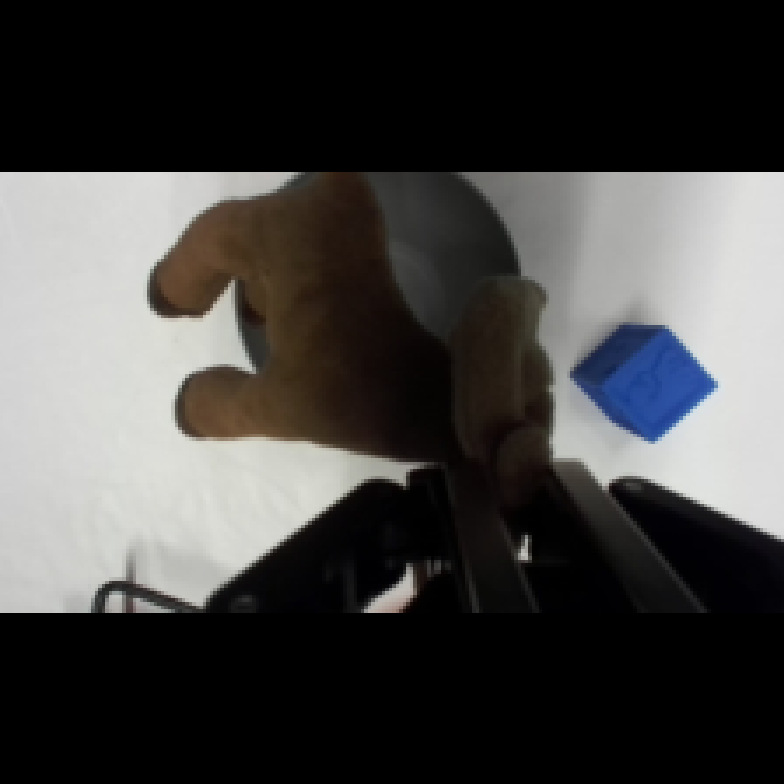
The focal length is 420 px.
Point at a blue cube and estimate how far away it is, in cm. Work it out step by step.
Pixel: (642, 379)
Edge pixels: (609, 340), (678, 419)
Span in pixels = √((678 − 609)² + (419 − 340)²) = 105 px
Real span ≈ 7.0 cm
Depth = focal length × real span ÷ span in pixels = 420 × 7.0 ÷ 105 = 28.0 cm
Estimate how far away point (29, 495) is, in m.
0.343
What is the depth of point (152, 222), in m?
0.308
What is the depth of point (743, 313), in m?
0.321
